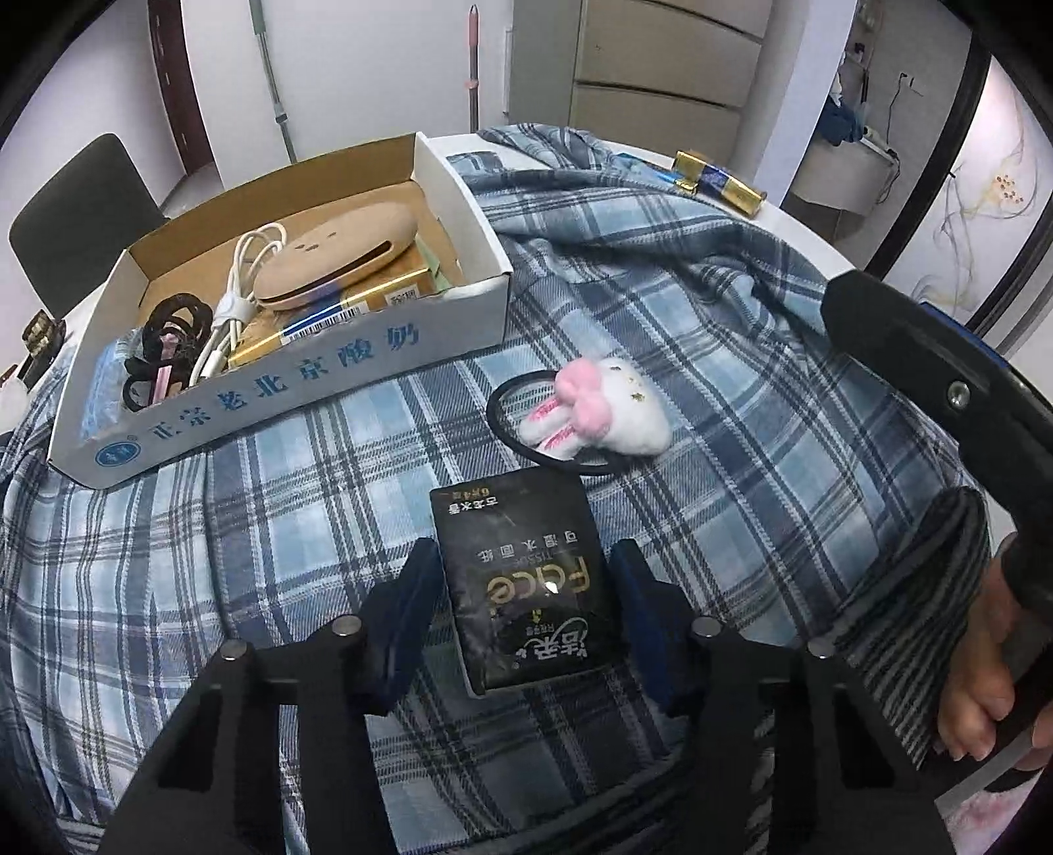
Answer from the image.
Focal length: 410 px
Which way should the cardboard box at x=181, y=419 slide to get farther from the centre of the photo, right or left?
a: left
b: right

a

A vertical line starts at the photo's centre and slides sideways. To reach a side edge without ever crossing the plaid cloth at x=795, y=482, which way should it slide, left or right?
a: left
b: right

a

